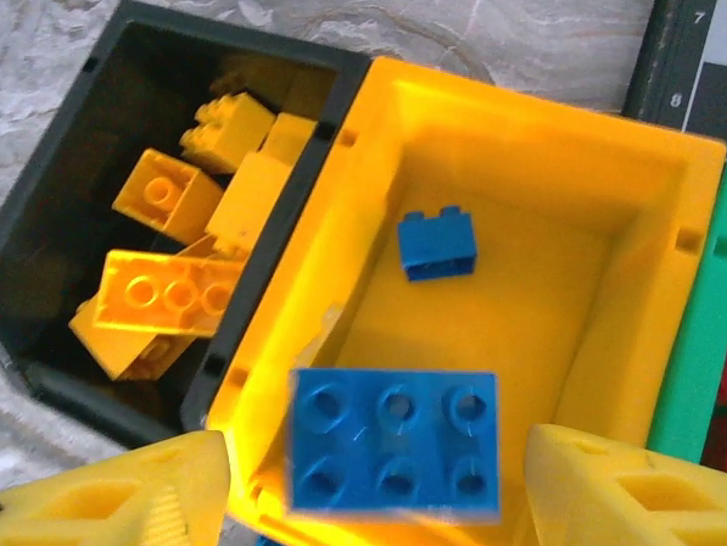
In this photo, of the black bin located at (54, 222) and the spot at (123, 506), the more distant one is the black bin located at (54, 222).
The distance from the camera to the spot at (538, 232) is 22.0cm.
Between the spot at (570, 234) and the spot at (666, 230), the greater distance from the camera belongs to the spot at (570, 234).
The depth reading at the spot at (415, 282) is 22.5cm.
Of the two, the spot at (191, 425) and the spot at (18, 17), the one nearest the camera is the spot at (191, 425).
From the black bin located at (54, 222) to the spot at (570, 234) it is 22.8cm.
